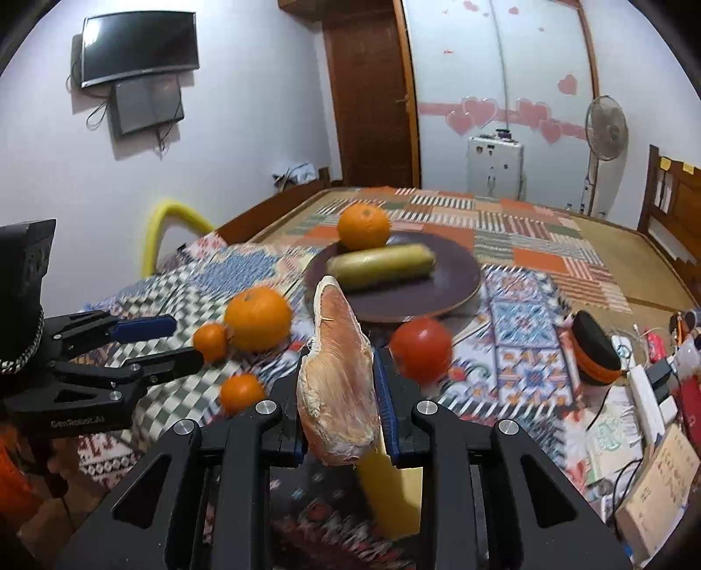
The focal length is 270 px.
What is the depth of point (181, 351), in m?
0.139
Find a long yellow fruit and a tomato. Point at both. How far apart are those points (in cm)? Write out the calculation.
Long yellow fruit: pixel (366, 268), depth ≈ 27.2 cm
Tomato: pixel (422, 345), depth ≈ 17.2 cm
Difference across the image ≈ 6.6 cm
Depth difference = 27.2 − 17.2 = 10.0 cm
Distance = √(difference across the image² + depth difference²) = √(6.6² + 10.0²) = 12.0 cm
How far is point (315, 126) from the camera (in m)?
2.342
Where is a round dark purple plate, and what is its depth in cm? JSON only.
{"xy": [451, 286], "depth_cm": 26.3}
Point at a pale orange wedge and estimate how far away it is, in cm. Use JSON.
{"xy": [337, 404], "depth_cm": 8.5}
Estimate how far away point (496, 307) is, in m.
0.247
